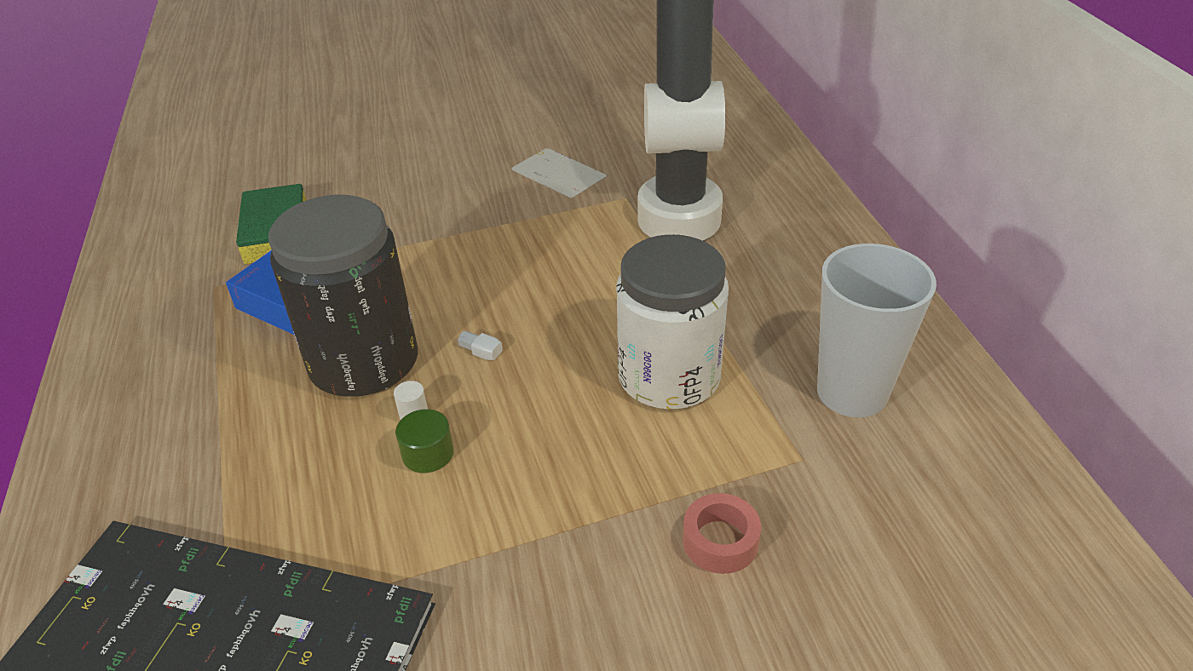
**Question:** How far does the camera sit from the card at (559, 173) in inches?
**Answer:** about 36.6 inches

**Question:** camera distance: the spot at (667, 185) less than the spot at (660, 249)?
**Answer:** no

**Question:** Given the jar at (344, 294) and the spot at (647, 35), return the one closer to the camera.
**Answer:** the jar at (344, 294)

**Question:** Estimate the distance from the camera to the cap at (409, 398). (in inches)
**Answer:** about 26.0 inches

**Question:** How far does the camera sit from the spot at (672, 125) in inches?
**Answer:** about 29.8 inches

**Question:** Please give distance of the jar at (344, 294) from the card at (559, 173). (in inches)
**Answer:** about 14.1 inches

